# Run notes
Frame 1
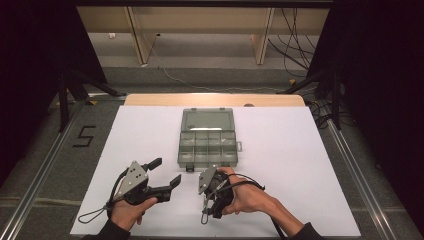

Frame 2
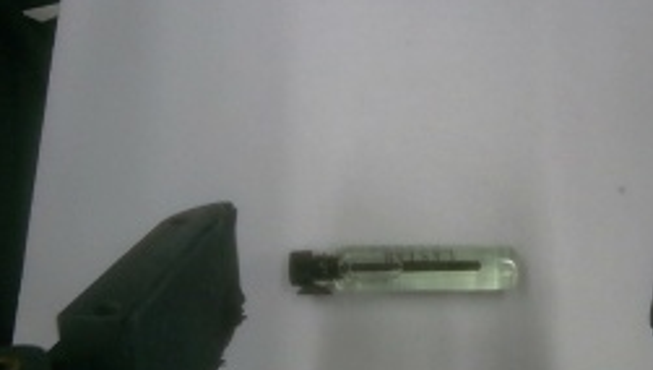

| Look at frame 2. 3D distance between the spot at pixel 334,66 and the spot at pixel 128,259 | 82 mm |
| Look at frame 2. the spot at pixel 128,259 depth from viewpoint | 82 mm |
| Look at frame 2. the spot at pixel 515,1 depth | 147 mm |
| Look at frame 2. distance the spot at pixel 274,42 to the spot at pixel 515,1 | 65 mm |
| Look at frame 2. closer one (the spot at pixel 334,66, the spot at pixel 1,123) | the spot at pixel 334,66 |
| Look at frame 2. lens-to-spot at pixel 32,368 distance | 66 mm |
